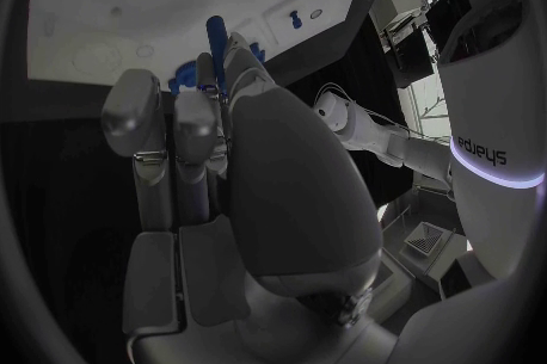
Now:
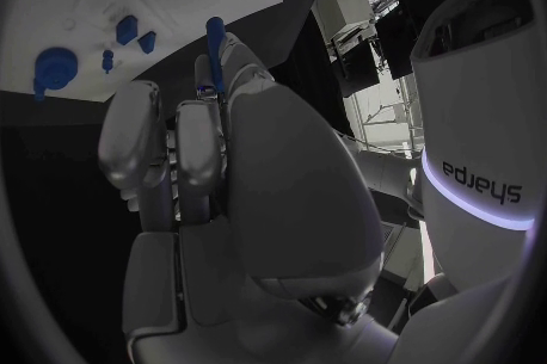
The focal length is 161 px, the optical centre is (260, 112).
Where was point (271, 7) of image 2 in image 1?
[336, 25]
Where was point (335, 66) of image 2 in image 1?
[388, 56]
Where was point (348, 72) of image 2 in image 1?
[402, 62]
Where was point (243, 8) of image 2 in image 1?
[319, 30]
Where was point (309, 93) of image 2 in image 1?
[365, 85]
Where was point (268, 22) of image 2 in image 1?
[333, 34]
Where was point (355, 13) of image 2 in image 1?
[406, 2]
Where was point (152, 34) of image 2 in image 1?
[263, 52]
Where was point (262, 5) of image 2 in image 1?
[331, 25]
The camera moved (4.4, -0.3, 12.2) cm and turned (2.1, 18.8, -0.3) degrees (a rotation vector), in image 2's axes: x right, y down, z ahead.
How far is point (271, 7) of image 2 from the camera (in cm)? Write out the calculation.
Match in image 1: (336, 25)
Lens distortion: too large to triangulate
Depth ≈ 26.0 cm
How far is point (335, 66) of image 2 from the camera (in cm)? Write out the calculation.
Match in image 1: (388, 56)
Lens distortion: too large to triangulate
Depth ≈ 158.5 cm
